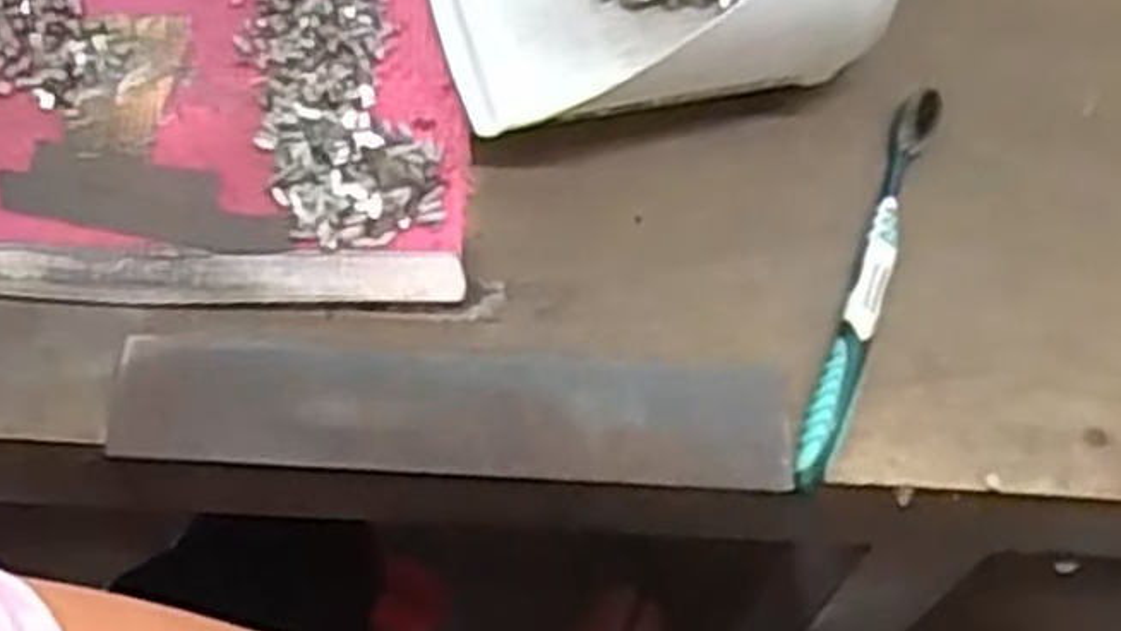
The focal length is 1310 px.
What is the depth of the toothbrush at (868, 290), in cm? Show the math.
Opposite edges: (927, 89), (804, 492)
Actual size parallel to the image plane ≈ 16.2 cm
Apparent size = √((927 - 804)² + (492 - 89)²) = 421 px
Depth = focal length × actual size / apparent size = 1310 × 16.2 / 421 = 50.4 cm
